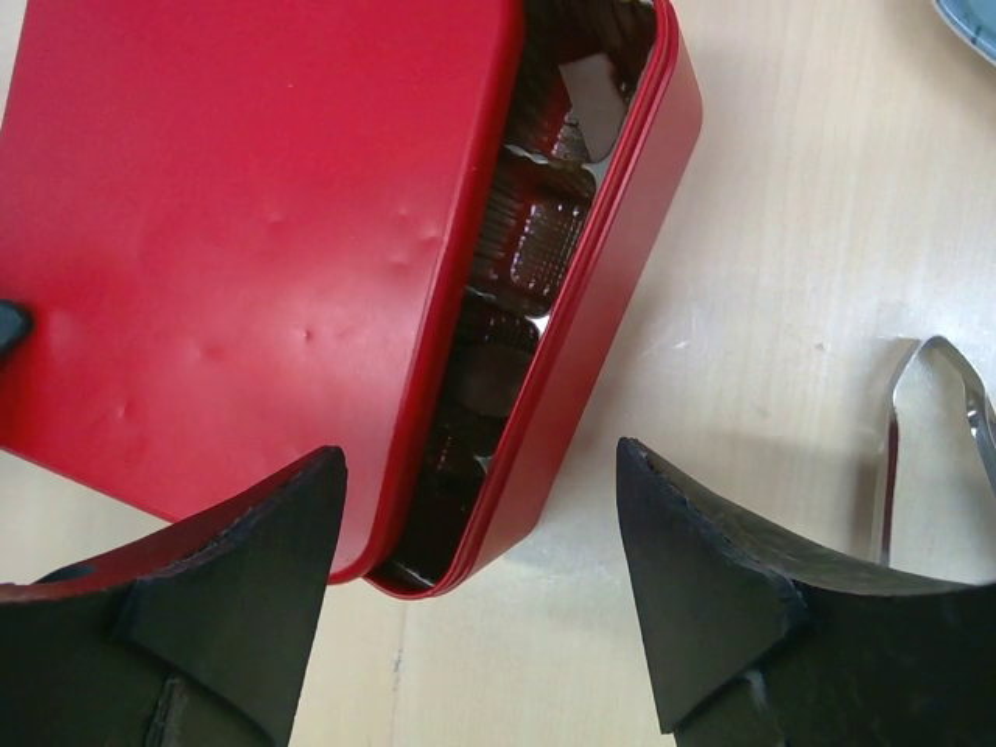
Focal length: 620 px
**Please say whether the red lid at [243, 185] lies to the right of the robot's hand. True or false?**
False

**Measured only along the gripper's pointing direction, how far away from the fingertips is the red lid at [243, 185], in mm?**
80 mm

